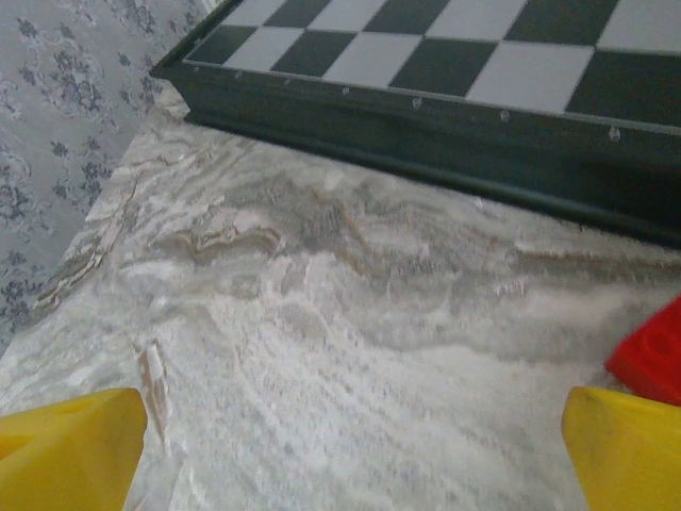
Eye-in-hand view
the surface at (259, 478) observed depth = 159 millimeters
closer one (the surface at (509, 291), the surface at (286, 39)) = the surface at (509, 291)
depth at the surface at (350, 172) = 233 millimeters
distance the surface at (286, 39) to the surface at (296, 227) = 119 millimeters
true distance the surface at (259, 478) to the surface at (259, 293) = 83 millimeters
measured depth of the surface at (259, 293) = 207 millimeters
